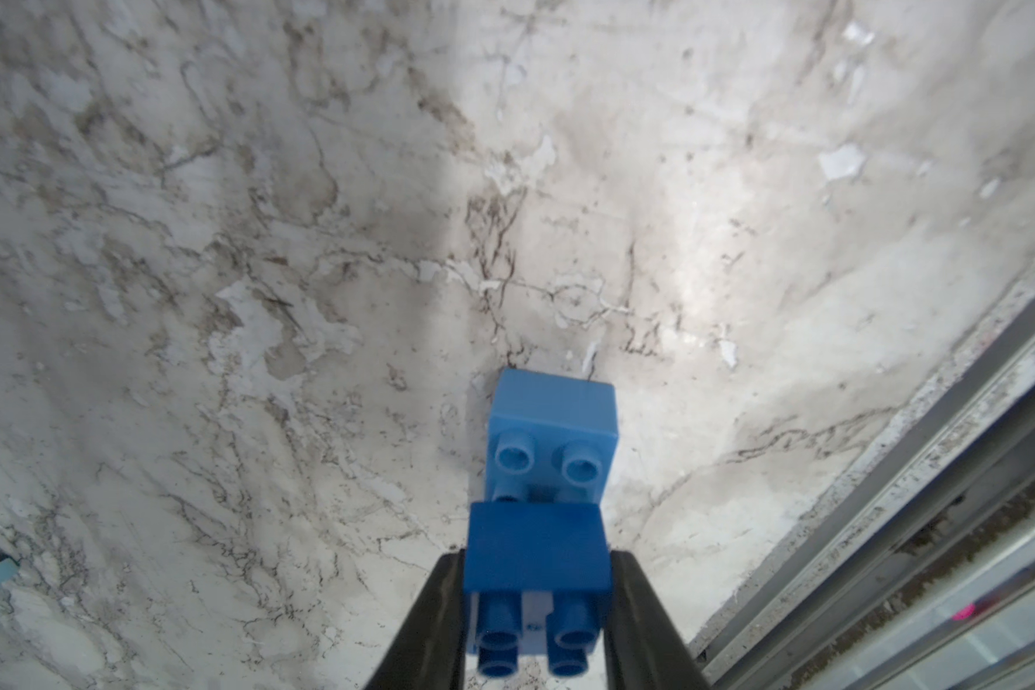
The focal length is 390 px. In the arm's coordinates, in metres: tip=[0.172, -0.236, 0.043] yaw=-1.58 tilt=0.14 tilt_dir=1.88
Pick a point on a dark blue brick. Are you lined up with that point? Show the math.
Dark blue brick: pixel (539, 534)
Where the gripper would land: (528, 568)
Error right in the image ≈ 0.003 m
Error up in the image ≈ 0.015 m
Image right, in the arm's axes = (cos(yaw), sin(yaw)) = (cos(-1.58), sin(-1.58)) = (-0.009, -1.000)
Image up, in the arm's axes = (-sin(yaw), cos(yaw)) = (1.000, -0.009)
Move = error right · image right + error up · image up = 0.003 · (-0.009, -1.000) + 0.015 · (1.000, -0.009) = (0.015, -0.003) m
Goal = tip + move = (0.172, -0.236) + (0.015, -0.003) = (0.187, -0.239) m
Distance to move = √(0.015² + (-0.003)²) = 0.015 m
Lined up (within 0.02 m)? 0.015 < 0.02, so yes
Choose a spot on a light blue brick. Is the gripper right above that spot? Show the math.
Light blue brick: pixel (554, 427)
Where the gripper would land: (528, 568)
Error right in the image ≈ 0.005 m
Error up in the image ≈ 0.029 m
Image right, in the arm's axes = (cos(yaw), sin(yaw)) = (cos(-1.58), sin(-1.58)) = (-0.009, -1.000)
Image up, in the arm's axes = (-sin(yaw), cos(yaw)) = (1.000, -0.009)
Move = error right · image right + error up · image up = 0.005 · (-0.009, -1.000) + 0.029 · (1.000, -0.009) = (0.029, -0.005) m
Goal = tip + move = (0.172, -0.236) + (0.029, -0.005) = (0.201, -0.241) m
Distance to move = √(0.029² + (-0.005)²) = 0.029 m
Lined up (within 0.02 m)? 0.029 ≥ 0.02, so no
